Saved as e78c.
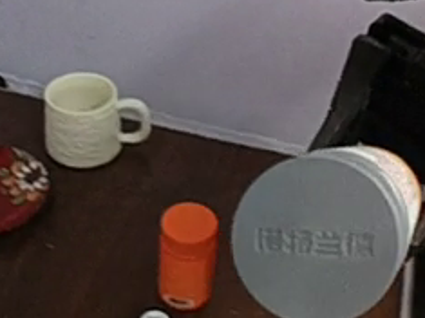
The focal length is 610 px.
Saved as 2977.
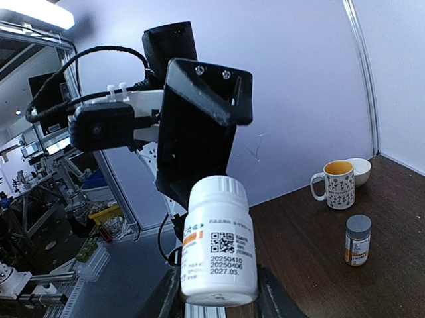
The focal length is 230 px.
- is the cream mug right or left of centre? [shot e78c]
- Left.
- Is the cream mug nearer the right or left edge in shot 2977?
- Right.
